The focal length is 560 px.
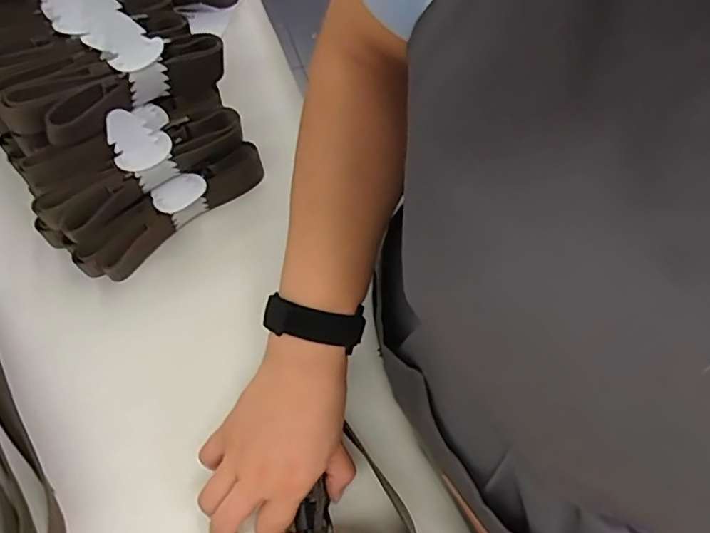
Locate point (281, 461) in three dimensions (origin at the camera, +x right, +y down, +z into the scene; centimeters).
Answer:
(-4.9, 13.1, 37.5)

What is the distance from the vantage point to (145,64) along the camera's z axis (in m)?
0.492

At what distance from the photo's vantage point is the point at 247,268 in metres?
0.535

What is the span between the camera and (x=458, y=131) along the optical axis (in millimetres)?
229

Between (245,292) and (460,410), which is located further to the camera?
(245,292)

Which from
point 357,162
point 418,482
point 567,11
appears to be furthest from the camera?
point 418,482

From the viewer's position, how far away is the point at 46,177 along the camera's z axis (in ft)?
1.600

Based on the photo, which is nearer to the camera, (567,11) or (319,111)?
(567,11)

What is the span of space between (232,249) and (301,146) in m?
0.205

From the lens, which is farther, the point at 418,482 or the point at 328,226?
the point at 418,482

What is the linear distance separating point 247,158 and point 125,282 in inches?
6.56

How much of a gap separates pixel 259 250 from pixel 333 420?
0.699 feet

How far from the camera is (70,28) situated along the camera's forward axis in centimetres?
51.4

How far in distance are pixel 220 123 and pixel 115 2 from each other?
138mm

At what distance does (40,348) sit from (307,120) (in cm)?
32.4

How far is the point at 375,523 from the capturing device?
0.417 metres

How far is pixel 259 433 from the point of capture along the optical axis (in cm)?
37.7

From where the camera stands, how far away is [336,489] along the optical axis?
1.330ft

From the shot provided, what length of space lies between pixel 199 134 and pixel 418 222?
0.333 meters

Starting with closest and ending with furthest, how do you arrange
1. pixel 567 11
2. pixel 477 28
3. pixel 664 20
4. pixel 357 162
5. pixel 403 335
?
pixel 664 20 → pixel 567 11 → pixel 477 28 → pixel 357 162 → pixel 403 335

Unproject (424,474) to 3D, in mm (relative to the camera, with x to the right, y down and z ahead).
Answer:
(54, 161, 432)

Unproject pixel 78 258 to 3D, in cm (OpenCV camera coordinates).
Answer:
(-24.5, -0.7, 49.7)

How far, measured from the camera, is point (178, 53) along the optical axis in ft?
1.693
